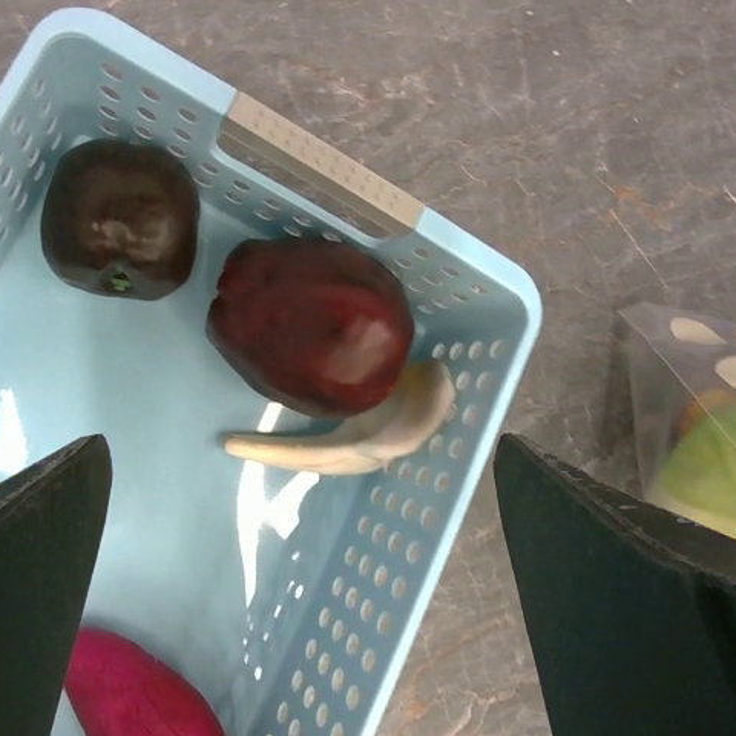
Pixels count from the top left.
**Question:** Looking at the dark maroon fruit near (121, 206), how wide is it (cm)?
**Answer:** Approximately 5.6 cm

